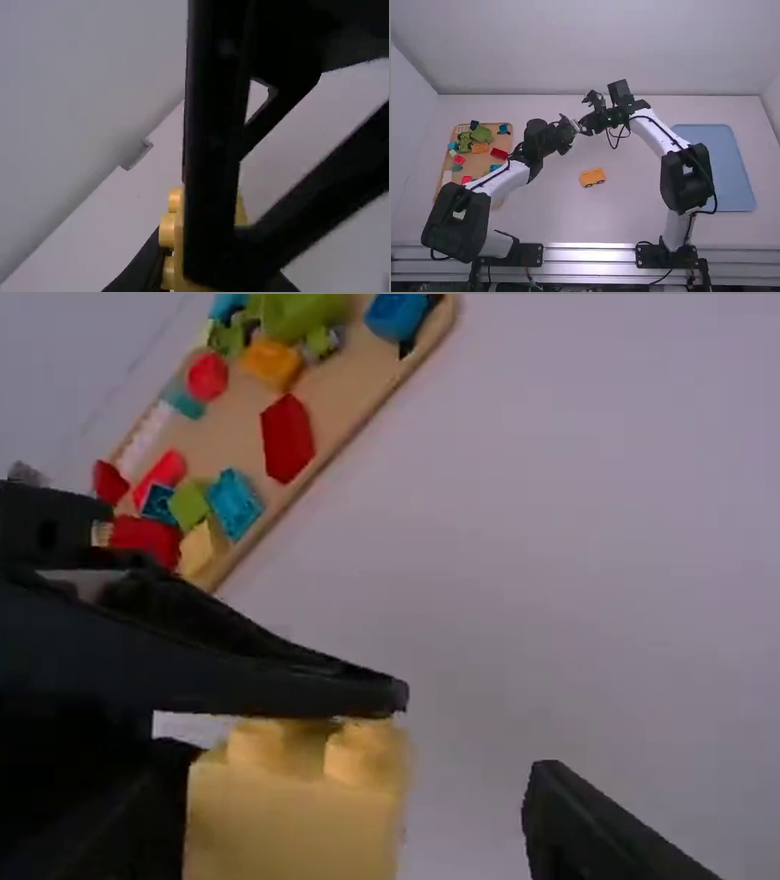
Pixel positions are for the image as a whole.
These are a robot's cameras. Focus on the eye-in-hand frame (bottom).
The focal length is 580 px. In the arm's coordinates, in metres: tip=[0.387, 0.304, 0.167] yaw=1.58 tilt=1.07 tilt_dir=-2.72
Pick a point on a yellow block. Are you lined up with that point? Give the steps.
Yellow block: pixel (291, 835)
Where the gripper would land if lowered straight down: (345, 795)
Offset right in the image ≈ -0.003 m
Offset up in the image ≈ -0.007 m
Image right, in the arm's axes = (cos(yaw), sin(yaw)) = (cos(1.58), sin(1.58)) = (-0.009, 1.000)
Image up, in the arm's axes = (-sin(yaw), cos(yaw)) = (-1.000, -0.009)
Move = offset right × image right + offset up × image up = -0.003 × (-0.009, 1.000) + (-0.007) × (-1.000, -0.009) = (0.007, -0.003) m
Target = tip + move = (0.387, 0.304) + (0.007, -0.003) = (0.394, 0.301) m
Length of the move = √(0.007² + (-0.003)²) = 0.008 m
Lined up (within 0.02 m)? 0.008 < 0.02, so yes
